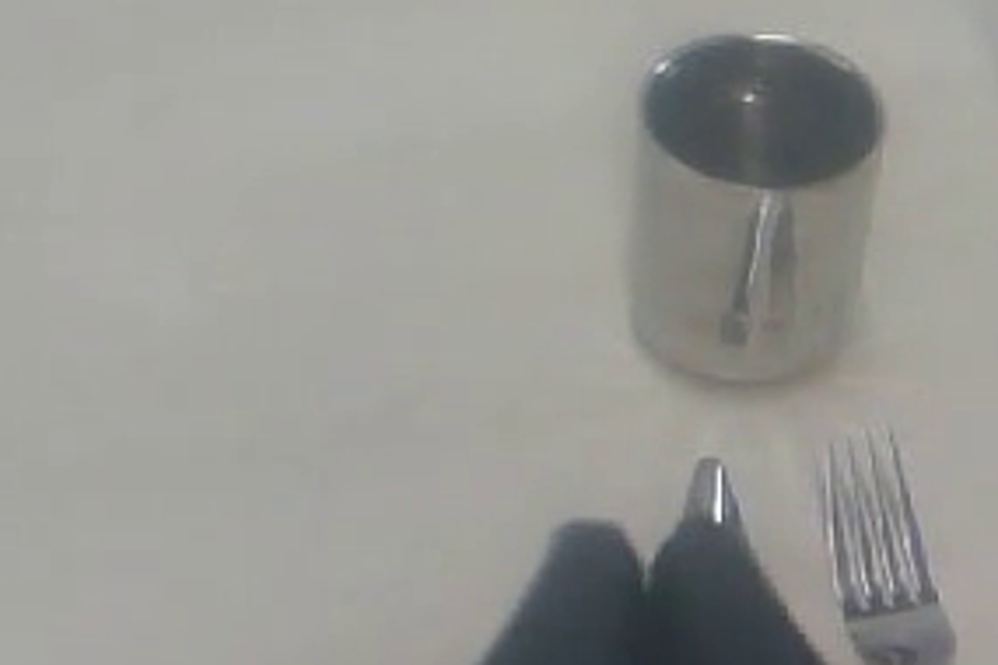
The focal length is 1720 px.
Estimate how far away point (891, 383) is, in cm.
49.8
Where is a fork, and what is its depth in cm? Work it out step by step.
Location: (880, 561)
Endpoints: (860, 651), (951, 624)
Size in the image = √((951 - 860)² + (651 - 624)²) = 95 px
Actual size ≈ 2.5 cm
Distance = focal length × actual size / size in the image = 1720 × 2.5 / 95 = 45.3 cm
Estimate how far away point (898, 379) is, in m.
0.50
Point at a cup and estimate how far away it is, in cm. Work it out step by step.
Location: (761, 124)
Endpoints: (743, 378), (767, 35)
Size in the image = √((767 - 743)² + (378 - 35)²) = 344 px
Actual size ≈ 9.6 cm
Distance = focal length × actual size / size in the image = 1720 × 9.6 / 344 = 48.0 cm
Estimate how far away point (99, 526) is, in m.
0.45
